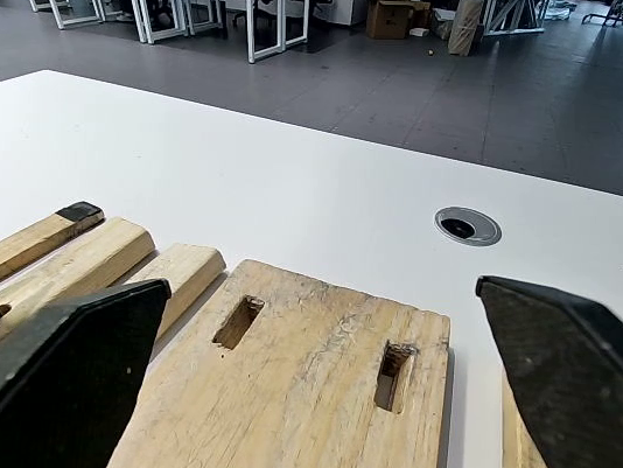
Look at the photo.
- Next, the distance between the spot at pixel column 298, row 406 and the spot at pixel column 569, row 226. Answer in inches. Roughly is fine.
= 12
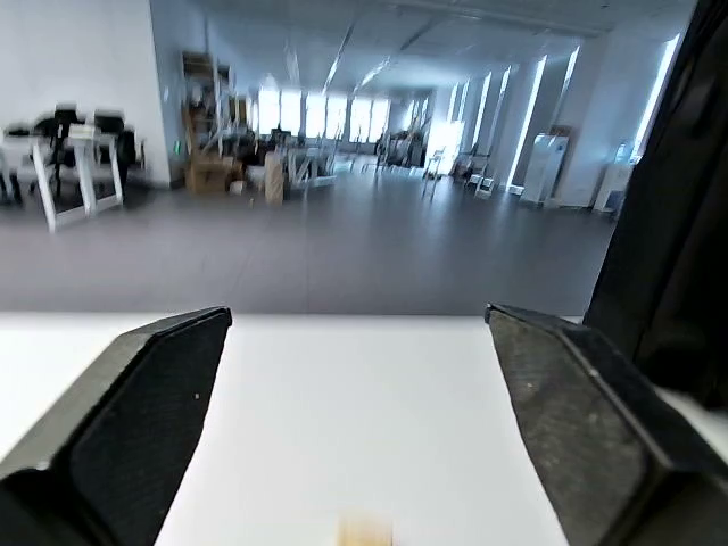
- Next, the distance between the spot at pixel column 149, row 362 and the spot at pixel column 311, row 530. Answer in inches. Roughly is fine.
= 8
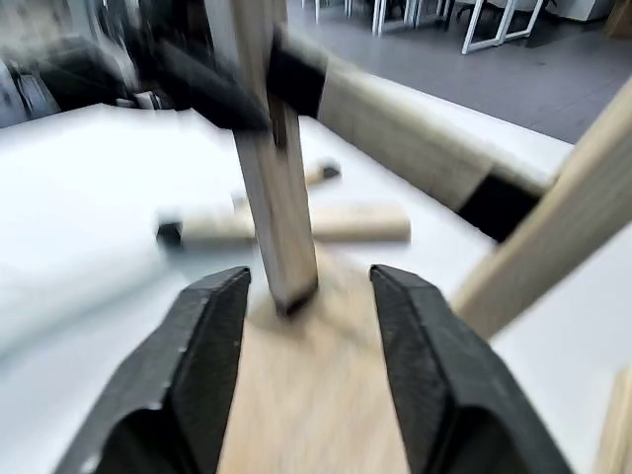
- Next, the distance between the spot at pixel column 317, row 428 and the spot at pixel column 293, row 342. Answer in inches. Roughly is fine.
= 2
